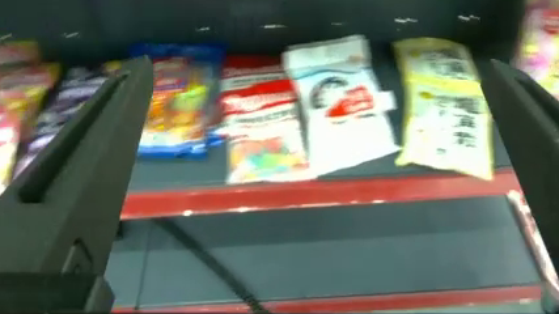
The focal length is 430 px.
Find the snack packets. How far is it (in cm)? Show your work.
Pixel: (321, 117)
Opposite edges: (302, 111), (383, 92)
Apparent size = √((383 - 302)² + (111 - 92)²) = 83 px
Real size ≈ 14.2 cm
Depth = focal length × real size / apparent size = 430 × 14.2 / 83 = 73.6 cm
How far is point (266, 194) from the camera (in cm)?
63.2
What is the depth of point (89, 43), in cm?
78.4
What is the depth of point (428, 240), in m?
0.98
